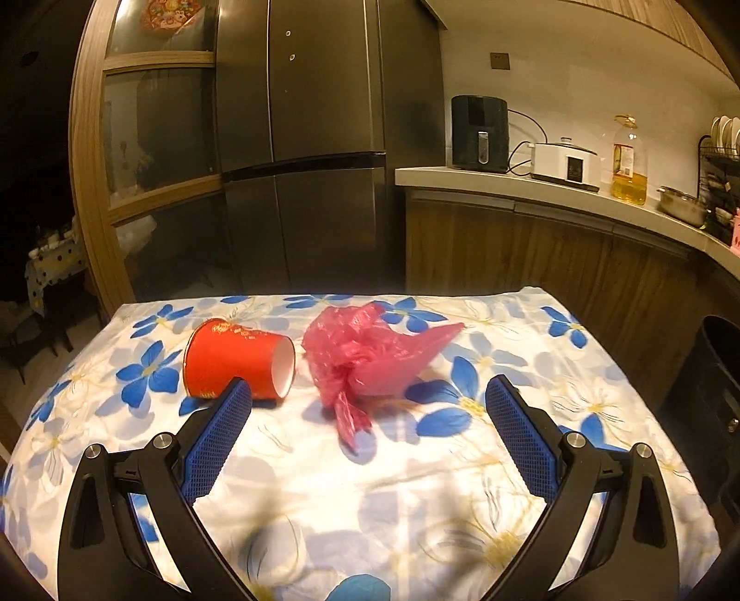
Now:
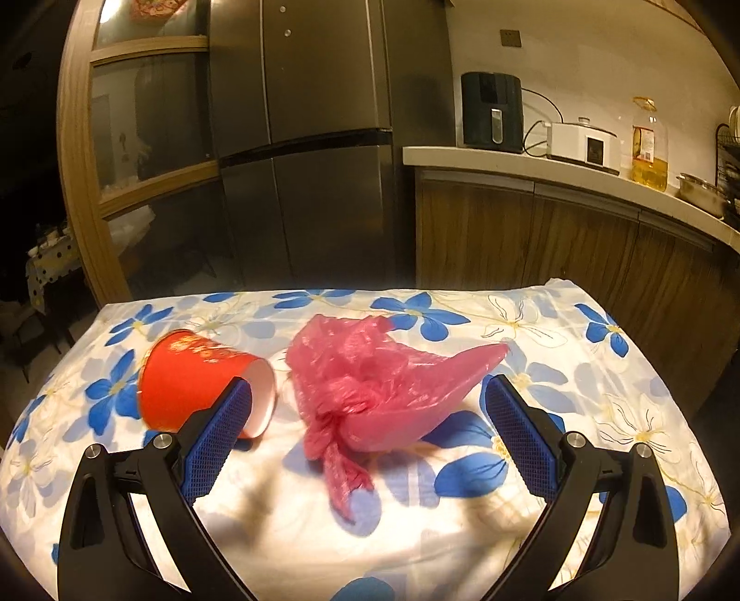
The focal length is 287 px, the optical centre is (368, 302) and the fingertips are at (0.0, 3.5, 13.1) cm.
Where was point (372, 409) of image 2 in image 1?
[371, 362]
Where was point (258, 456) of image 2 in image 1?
[281, 412]
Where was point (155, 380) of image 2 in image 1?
[200, 355]
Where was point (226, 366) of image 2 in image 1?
[262, 342]
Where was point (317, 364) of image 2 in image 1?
[331, 337]
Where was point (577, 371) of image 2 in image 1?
[537, 358]
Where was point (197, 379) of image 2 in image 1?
[238, 352]
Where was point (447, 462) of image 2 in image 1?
[425, 413]
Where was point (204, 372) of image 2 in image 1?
[244, 347]
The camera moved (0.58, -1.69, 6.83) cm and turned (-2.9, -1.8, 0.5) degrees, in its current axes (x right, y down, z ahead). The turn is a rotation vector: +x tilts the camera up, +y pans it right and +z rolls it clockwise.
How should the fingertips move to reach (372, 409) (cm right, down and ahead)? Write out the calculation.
In image 1: (371, 362)
Lens distortion: small
Without the rotation = (371, 362) rotated by (2.9, 1.8, -0.5) degrees = (380, 347)
Shift in y = 347 - 409 = -62 px
Pixels from centre = 347 - 302 = 45 px
Depth = (focal length * move down - pixels from centre * move ahead) / shift = (287 * (-1.69) - 45 * 6.83) / (-62) = (-485.03 - 307.35) / (-62) = -792.38 / (-62) = 12.8 cm
Right of the camera ~ 0.2 cm
Down from the camera ~ 5.0 cm
Offset = (right, down, depth) - fingertips = (0.2, 5.0, 12.8) - (0.0, 3.5, 13.1) = (0.2, 1.5, -0.3) cm
Between the fingers? maybe
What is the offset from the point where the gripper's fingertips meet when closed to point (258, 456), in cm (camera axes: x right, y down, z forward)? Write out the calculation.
In image 1: (281, 412)
Lens distortion: too large to triangulate
Estimated depth ~ 15.0 cm
Right of the camera ~ -6.8 cm
Down from the camera ~ 9.5 cm
Offset = (right, down, depth) - fingertips = (-6.8, 9.5, 15.0) - (0.0, 3.5, 13.1) = (-6.8, 6.0, 1.9) cm
Between the fingers? no
